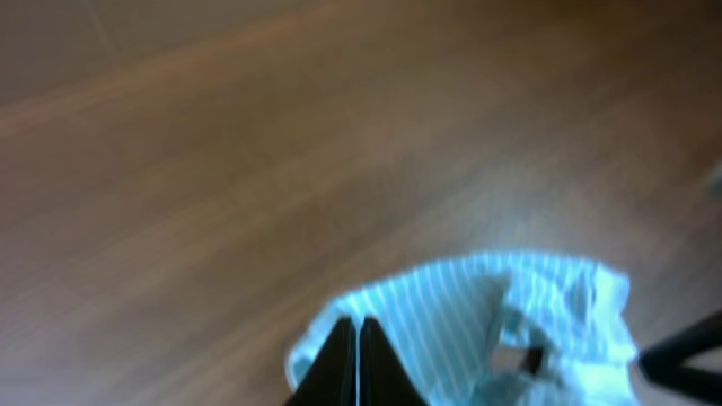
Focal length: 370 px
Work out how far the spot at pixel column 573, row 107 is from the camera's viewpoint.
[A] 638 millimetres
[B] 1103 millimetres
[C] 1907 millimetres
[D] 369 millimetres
D
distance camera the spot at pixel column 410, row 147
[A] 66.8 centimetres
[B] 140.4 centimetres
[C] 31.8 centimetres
C
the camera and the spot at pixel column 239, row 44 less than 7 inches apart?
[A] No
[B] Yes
A
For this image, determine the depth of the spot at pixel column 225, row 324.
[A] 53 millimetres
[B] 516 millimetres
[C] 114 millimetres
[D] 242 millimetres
D
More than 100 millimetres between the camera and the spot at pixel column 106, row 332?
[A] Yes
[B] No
A
